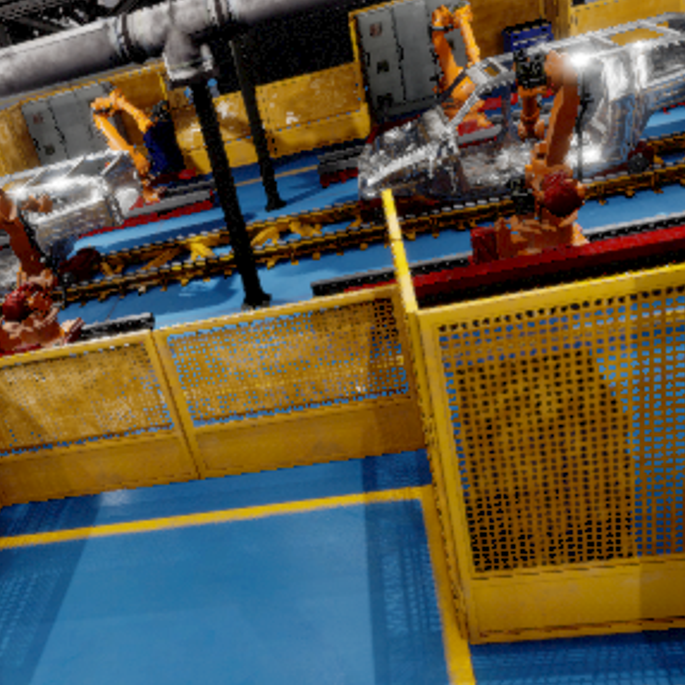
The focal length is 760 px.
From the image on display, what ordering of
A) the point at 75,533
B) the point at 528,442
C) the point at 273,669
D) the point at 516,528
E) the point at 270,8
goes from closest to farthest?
1. the point at 528,442
2. the point at 516,528
3. the point at 273,669
4. the point at 75,533
5. the point at 270,8

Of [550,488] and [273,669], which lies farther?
[273,669]

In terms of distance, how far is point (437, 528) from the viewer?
18.7ft

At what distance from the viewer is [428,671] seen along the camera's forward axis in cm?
465

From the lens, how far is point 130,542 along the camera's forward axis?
607 centimetres

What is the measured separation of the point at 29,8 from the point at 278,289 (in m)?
4.45

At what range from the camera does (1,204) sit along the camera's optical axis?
7.95m

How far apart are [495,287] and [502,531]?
12.8 feet

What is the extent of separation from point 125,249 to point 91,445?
6.25 m

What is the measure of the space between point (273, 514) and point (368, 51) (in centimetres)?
1307

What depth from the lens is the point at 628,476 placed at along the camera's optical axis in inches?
183

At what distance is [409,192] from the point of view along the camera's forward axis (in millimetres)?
10708

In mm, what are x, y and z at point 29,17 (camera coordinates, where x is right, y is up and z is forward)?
(-3482, 3608, 8053)

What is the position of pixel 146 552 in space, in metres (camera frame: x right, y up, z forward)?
(-1.58, -1.69, 5.94)

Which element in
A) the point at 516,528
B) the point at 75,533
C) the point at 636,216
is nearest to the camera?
the point at 516,528

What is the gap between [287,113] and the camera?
52.5 ft

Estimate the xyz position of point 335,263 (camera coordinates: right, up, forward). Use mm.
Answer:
(-157, 1066, 10485)

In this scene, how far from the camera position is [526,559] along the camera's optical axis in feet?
16.3

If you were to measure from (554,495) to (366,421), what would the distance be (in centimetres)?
235

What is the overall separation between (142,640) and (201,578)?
25.2 inches

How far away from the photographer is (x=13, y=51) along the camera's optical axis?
7.78m

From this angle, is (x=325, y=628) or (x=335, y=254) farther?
(x=335, y=254)

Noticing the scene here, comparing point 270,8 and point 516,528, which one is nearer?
point 516,528
